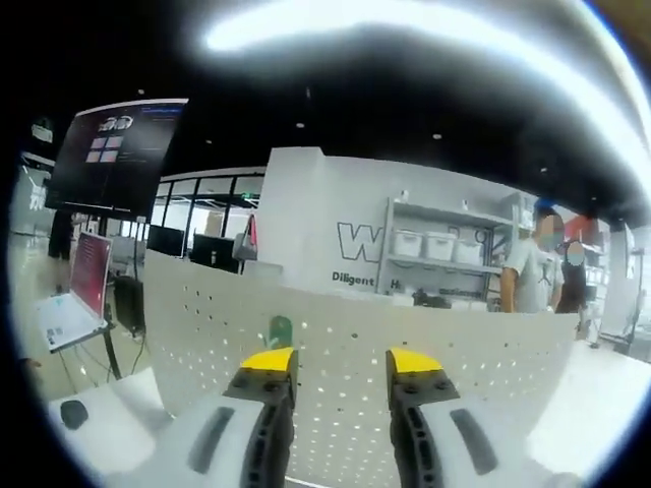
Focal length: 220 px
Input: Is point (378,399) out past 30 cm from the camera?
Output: No
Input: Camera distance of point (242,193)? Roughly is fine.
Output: 357 cm
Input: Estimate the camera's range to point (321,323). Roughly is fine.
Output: 21 cm
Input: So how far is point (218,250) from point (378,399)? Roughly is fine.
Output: 353 cm
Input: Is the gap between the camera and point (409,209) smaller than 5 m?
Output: Yes
